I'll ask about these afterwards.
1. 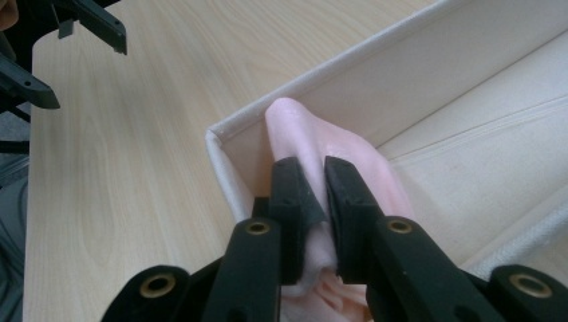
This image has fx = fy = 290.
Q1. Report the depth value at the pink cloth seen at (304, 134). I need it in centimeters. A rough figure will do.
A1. ~10 centimeters

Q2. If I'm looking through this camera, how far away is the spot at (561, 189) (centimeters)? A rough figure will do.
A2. ~17 centimeters

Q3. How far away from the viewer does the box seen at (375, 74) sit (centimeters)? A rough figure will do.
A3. ~16 centimeters

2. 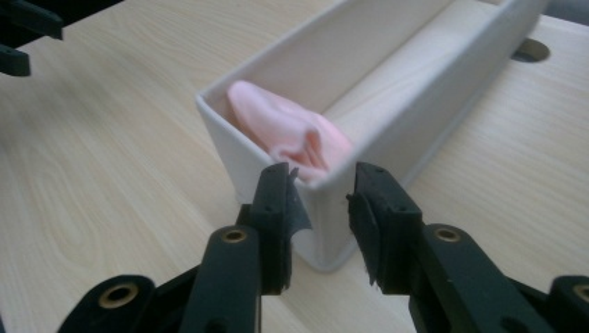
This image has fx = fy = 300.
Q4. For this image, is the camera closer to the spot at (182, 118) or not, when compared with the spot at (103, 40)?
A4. yes

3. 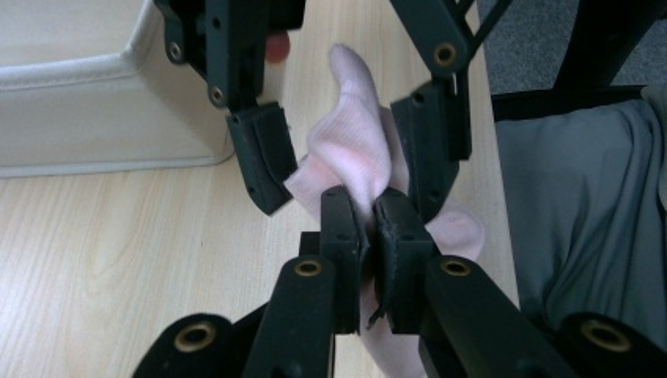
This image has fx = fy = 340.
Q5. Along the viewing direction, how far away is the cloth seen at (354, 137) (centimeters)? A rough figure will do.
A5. ~10 centimeters

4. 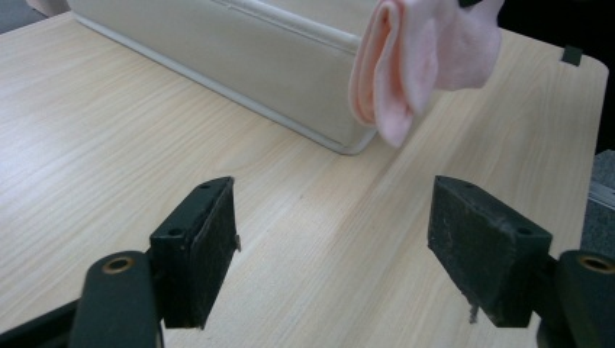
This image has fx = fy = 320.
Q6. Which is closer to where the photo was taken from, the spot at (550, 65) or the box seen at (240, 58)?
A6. the box seen at (240, 58)

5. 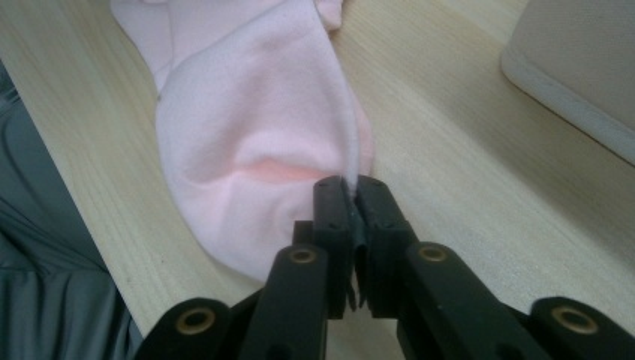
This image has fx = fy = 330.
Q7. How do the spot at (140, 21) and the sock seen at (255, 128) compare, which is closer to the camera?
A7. the sock seen at (255, 128)

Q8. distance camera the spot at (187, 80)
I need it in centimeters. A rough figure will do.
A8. ~12 centimeters

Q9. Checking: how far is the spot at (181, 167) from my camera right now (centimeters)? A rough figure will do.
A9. ~11 centimeters

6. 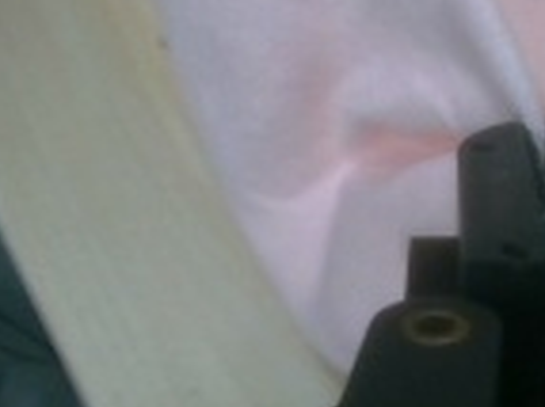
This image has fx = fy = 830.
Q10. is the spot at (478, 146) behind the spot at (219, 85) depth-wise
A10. no

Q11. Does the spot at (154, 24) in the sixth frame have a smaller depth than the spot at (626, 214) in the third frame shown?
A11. yes

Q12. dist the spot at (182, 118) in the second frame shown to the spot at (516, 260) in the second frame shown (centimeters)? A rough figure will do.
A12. ~31 centimeters

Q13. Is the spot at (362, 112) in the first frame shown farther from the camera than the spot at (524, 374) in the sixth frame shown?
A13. yes

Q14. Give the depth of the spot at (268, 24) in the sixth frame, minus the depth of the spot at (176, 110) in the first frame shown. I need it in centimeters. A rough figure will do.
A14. -15 centimeters

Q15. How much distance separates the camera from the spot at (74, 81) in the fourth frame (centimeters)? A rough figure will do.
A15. ~31 centimeters

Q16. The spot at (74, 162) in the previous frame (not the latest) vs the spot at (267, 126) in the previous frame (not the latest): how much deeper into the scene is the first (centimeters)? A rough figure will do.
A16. ~4 centimeters

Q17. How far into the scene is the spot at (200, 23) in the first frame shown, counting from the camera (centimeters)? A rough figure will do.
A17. ~37 centimeters

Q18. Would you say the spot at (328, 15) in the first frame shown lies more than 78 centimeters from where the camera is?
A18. no

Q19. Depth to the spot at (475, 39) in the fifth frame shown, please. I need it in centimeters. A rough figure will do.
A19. ~14 centimeters

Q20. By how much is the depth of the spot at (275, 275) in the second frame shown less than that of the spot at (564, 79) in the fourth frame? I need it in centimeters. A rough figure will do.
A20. 29 centimeters

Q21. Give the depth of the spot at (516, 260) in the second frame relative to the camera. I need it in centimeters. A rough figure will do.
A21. ~20 centimeters

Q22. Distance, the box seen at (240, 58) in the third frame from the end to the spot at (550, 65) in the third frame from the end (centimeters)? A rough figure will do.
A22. ~37 centimeters

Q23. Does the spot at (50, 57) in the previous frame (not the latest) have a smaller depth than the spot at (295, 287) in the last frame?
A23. no

